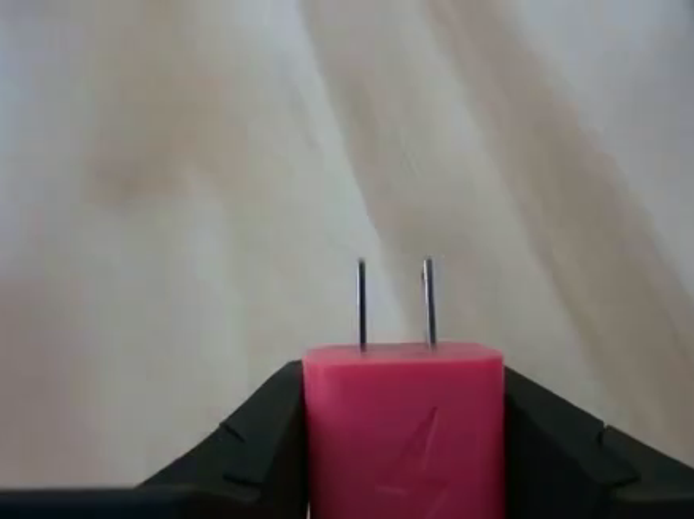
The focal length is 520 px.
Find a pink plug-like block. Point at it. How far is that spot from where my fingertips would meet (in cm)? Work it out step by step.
Where the fingertips would meet: pixel (401, 380), depth: about 11.0 cm
Pink plug-like block: pixel (404, 399), depth: about 7.5 cm
Ahead = object depth - fingertip depth = 7.5 - 11.0 = -3.5 cm
Right of the fingertips: about -0.3 cm
Down from the fingertips: about -0.3 cm
Distance = sqrt(ahead^2 + right^2 + down^2) = sqrt((-3.5)^2 + (-0.3)^2 + (-0.3)^2) = 3.5 cm
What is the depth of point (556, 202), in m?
0.146
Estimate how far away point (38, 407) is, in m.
0.139
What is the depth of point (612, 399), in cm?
12.6
